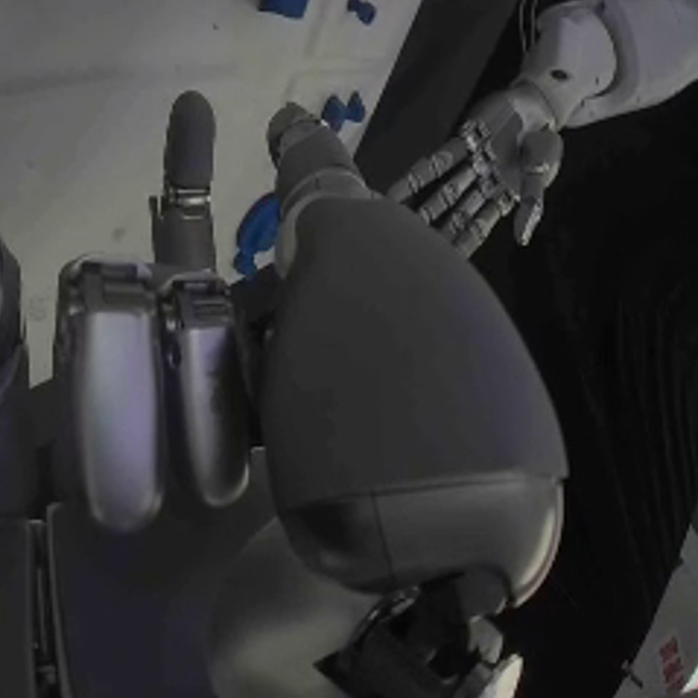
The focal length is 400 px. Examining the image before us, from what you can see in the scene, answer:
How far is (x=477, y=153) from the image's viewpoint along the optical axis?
14.52 inches

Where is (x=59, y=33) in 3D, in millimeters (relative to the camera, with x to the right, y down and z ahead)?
(-120, -104, 111)

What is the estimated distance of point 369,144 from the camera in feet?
1.461

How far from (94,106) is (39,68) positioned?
0.109 feet

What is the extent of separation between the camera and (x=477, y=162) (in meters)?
0.370

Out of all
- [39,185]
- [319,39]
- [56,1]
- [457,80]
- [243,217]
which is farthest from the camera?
[457,80]

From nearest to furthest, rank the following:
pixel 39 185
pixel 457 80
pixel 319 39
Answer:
pixel 39 185 < pixel 319 39 < pixel 457 80

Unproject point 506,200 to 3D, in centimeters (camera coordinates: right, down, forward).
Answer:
(16.5, -11.2, 38.1)

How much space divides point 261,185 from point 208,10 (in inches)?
6.21

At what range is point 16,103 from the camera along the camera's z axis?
0.355ft

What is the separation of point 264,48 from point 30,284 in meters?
0.191

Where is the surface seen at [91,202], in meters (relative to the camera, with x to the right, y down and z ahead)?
(-0.139, -0.060, 0.176)

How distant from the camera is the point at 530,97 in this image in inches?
14.40

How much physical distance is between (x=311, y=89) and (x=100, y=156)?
0.584 ft

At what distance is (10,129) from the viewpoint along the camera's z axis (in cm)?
11.2

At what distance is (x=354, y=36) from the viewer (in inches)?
10.87

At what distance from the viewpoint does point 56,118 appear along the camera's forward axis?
0.423 feet

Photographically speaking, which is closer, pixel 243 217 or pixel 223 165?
pixel 223 165

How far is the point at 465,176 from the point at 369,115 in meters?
0.115

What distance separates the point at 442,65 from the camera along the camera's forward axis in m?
0.472

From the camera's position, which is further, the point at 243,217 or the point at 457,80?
the point at 457,80

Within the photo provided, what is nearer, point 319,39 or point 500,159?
point 319,39

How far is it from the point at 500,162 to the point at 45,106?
1.274ft
